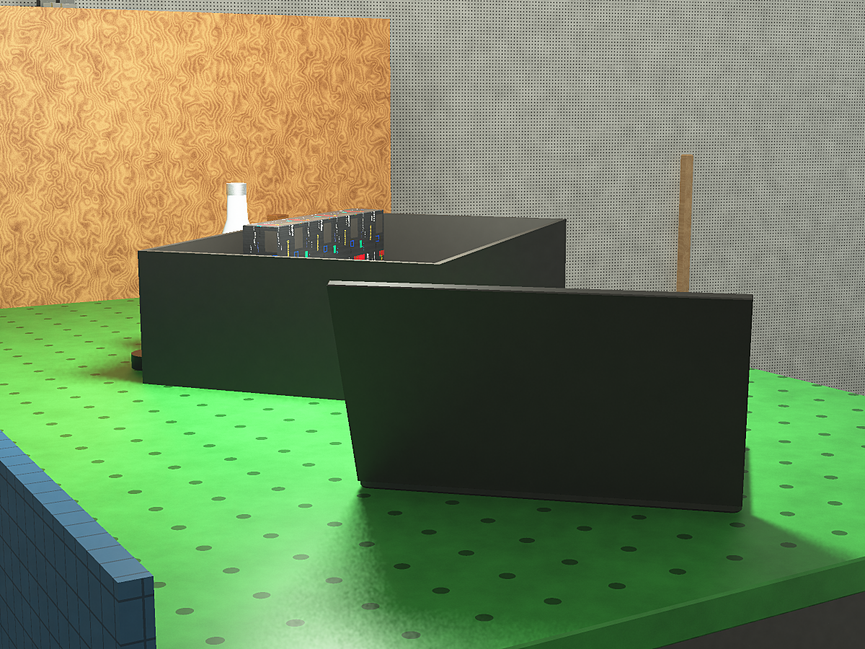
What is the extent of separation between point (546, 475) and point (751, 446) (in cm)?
30.3

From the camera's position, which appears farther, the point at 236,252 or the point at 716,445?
the point at 236,252

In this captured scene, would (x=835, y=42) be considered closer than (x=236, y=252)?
No

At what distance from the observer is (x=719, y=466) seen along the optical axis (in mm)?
1117

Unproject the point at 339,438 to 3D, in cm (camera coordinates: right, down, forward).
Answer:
(-10.0, 12.2, 139.0)

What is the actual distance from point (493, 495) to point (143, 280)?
0.647 meters

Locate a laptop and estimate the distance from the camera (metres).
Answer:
(547, 391), 1.110 metres

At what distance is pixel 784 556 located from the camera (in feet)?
3.393

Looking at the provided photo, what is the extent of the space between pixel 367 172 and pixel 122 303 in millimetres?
560

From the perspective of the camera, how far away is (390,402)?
1.152 meters

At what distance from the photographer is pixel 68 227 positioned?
228.3 cm

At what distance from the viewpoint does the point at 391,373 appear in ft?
3.718

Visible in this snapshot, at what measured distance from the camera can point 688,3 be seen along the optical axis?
445.6cm

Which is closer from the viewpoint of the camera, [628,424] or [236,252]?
[628,424]

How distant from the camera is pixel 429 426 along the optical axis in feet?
3.799

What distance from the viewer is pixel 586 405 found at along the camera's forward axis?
110.9cm

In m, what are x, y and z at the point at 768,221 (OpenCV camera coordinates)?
(1.205, -0.371, 4.679)

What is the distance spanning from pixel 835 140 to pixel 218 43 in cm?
297.1
